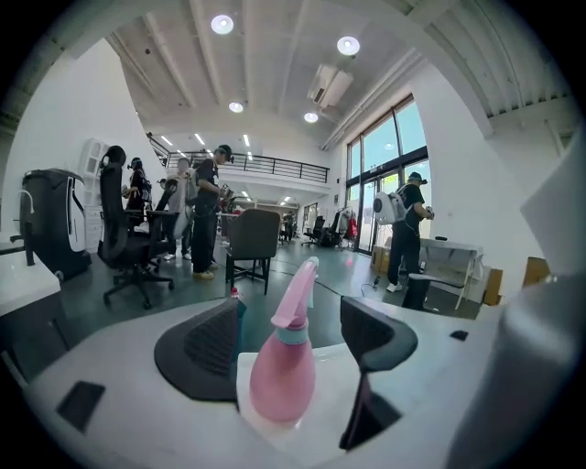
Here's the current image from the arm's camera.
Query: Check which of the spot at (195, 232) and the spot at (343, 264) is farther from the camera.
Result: The spot at (343, 264).
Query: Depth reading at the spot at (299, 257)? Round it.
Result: 3.1 m.
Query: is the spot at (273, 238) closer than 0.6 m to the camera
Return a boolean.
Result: False
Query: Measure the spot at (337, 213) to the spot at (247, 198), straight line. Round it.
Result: 5.0 m.
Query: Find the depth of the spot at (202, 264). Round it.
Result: 1.4 m.
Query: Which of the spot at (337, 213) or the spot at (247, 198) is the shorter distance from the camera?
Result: The spot at (337, 213).
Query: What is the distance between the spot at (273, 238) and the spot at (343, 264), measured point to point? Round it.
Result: 2.2 m.
